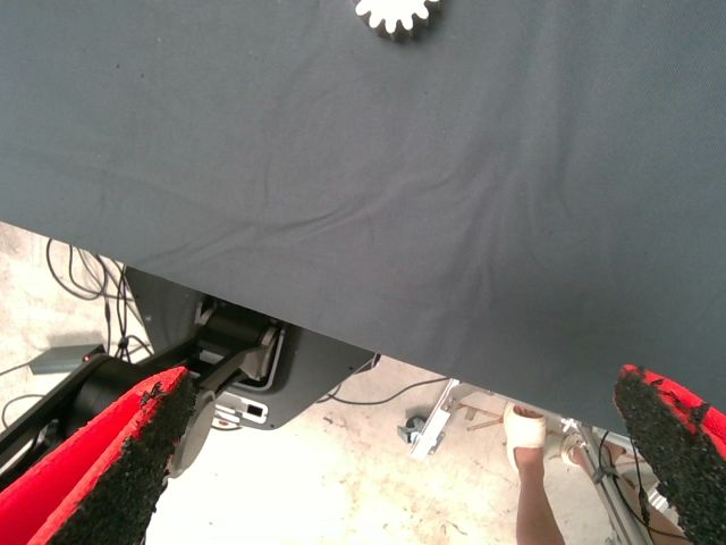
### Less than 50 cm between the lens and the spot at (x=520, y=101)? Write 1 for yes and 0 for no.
1

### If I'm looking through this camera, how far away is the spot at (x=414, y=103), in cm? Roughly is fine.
about 29 cm

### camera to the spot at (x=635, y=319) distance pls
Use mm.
about 319 mm

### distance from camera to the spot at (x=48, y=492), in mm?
about 64 mm

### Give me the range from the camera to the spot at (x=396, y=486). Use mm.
about 1438 mm

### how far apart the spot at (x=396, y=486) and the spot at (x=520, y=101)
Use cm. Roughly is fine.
about 143 cm

